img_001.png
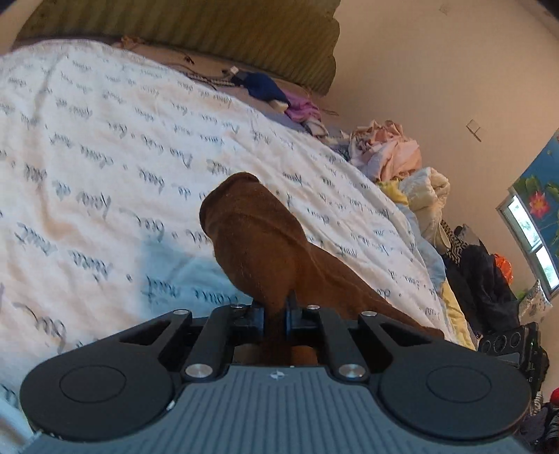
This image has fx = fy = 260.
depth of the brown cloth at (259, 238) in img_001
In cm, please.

Approximately 14.9 cm.

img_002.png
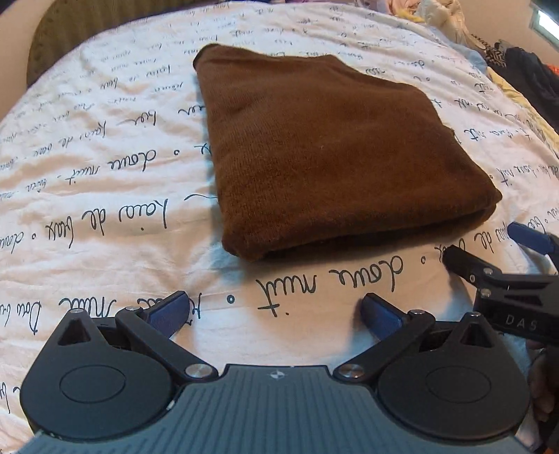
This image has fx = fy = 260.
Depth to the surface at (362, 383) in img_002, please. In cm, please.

Approximately 5.7 cm.

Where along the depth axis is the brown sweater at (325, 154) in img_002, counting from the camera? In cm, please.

Approximately 14.5 cm.

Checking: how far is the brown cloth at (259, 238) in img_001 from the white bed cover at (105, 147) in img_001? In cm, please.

Approximately 24.1 cm.

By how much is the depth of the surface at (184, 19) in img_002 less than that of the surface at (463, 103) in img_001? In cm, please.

99.7 cm.

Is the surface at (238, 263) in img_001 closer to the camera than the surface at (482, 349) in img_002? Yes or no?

No.

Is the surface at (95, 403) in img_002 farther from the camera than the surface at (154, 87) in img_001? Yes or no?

No.

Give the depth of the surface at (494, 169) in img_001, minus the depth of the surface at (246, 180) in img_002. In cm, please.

127.6 cm.

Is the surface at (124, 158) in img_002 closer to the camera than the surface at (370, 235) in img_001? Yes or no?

Yes.

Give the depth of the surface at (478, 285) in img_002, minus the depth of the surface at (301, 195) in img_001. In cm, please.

-31.1 cm.

